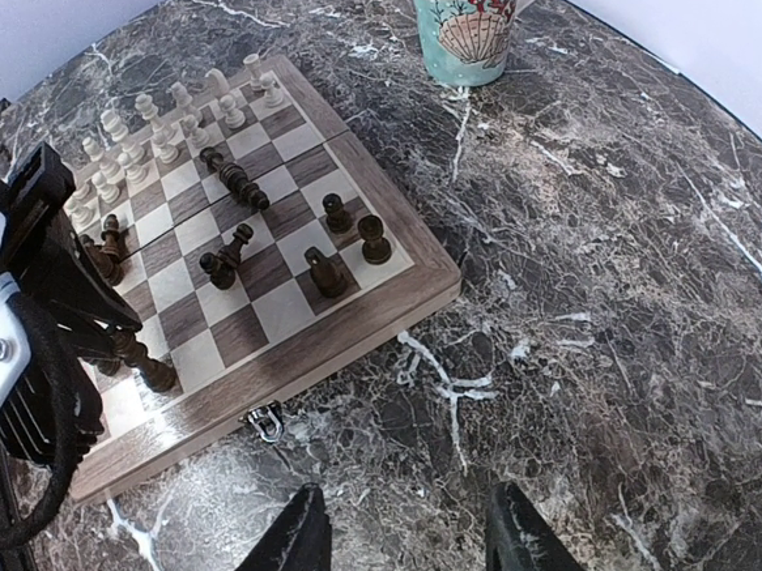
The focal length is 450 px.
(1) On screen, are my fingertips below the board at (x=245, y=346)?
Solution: Yes.
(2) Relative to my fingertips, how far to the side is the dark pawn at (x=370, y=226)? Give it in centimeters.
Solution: It comes to 2.0 cm to the left.
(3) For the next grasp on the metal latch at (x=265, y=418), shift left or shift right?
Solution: For the metal latch at (x=265, y=418), it's left.
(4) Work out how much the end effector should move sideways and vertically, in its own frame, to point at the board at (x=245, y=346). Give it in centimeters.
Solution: In the gripper's frame, pointing the fingers straight at the board at (x=245, y=346) calls for a shift of 9.4 cm to the left and 5.5 cm down.
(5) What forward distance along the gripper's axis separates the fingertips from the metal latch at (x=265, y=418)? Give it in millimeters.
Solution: Something like 120 mm.
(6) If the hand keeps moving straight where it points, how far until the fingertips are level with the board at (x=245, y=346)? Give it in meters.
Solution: 0.141 m in the pointing direction.
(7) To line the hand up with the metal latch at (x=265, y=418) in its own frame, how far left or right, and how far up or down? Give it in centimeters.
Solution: Go 8.2 cm to the left and 9.1 cm down.
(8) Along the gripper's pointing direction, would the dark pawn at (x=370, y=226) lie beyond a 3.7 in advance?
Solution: Yes
